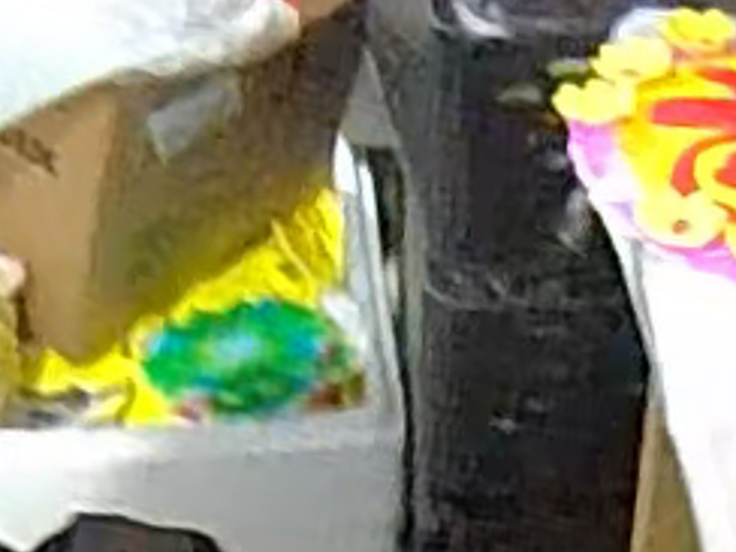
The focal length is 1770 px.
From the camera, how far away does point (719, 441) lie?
0.578 m

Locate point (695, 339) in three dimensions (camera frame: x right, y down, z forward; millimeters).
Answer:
(117, 23, 625)

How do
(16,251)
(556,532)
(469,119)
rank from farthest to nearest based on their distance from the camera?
(16,251) > (556,532) > (469,119)

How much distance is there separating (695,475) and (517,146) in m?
0.323

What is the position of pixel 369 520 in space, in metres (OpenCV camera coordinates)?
(0.001, 0.155, 1.125)

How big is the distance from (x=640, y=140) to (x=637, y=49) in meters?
0.067

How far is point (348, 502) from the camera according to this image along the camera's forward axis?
1129mm

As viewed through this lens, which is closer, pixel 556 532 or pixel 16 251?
pixel 556 532

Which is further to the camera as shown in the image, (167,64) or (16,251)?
(16,251)

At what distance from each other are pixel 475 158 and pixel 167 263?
379mm

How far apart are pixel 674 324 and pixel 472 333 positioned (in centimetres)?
33.7

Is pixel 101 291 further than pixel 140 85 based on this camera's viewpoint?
Yes

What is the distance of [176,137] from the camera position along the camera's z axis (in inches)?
42.43

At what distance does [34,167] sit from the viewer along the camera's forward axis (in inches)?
44.07

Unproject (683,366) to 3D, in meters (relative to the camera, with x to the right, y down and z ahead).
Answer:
(0.110, 0.032, 0.613)

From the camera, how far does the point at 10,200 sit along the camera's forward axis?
45.58 inches

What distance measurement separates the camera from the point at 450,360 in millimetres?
982

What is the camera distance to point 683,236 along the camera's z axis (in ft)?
2.142

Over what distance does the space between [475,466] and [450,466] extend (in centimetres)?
1.5

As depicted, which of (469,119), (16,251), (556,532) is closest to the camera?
(469,119)

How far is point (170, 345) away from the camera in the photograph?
3.913 ft

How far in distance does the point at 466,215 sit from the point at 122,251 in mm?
340

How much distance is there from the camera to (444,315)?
3.191ft
